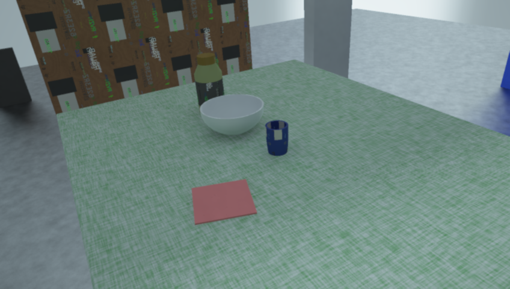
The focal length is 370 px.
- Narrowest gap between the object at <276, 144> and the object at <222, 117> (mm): 37 millimetres
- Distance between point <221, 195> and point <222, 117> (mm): 205 millimetres
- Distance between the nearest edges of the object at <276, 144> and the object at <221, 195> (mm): 66 millimetres
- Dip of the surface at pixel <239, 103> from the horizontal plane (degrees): 70°
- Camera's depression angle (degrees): 28°
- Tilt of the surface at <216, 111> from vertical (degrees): 32°
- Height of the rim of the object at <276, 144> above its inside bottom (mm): 37 millimetres
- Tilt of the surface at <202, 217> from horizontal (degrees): 0°
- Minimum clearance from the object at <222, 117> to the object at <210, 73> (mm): 22 millimetres
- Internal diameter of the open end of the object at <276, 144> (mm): 26 millimetres
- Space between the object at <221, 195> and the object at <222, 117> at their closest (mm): 103 millimetres
